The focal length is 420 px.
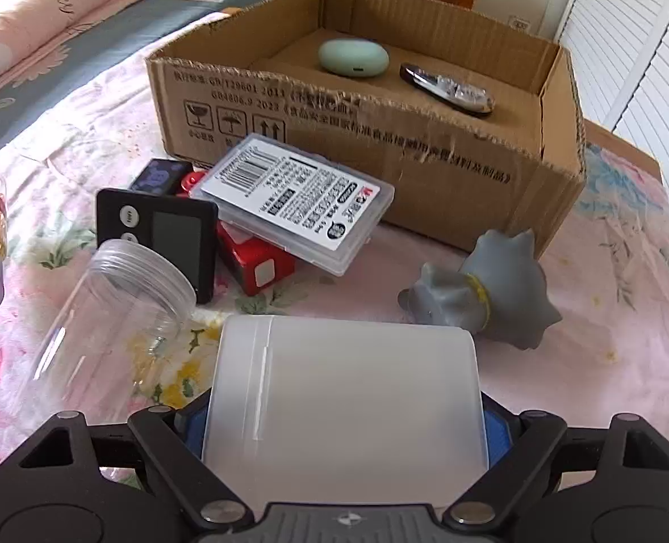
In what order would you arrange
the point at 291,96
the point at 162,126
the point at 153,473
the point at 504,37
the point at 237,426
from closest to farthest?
the point at 153,473, the point at 237,426, the point at 291,96, the point at 162,126, the point at 504,37

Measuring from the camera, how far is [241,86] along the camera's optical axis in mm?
205

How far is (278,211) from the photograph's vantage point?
19.1cm

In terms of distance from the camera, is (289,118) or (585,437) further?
(289,118)

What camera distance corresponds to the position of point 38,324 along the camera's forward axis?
18.9 cm

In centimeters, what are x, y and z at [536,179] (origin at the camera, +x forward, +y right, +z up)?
(18.0, 9.4, 4.4)

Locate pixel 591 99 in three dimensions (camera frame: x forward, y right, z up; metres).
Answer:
(0.814, 0.606, 0.420)

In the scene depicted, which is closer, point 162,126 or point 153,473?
point 153,473

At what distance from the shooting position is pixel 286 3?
322 mm

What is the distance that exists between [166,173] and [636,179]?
1.281ft

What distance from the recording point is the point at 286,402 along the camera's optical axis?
0.100m

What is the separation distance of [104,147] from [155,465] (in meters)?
0.288

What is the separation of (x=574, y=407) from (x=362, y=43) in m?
0.312

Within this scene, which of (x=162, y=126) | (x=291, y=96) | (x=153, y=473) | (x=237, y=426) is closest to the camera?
(x=153, y=473)

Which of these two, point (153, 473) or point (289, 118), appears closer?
point (153, 473)

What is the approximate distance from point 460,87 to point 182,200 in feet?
0.800

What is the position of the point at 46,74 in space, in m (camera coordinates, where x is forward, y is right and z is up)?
(0.523, -0.477, 0.332)

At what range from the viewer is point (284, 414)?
9.9 cm

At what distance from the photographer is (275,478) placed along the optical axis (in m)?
0.088

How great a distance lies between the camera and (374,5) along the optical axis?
0.360 metres

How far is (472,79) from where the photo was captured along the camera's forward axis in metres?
0.359

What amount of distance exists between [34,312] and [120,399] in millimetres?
81

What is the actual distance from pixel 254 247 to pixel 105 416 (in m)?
0.106
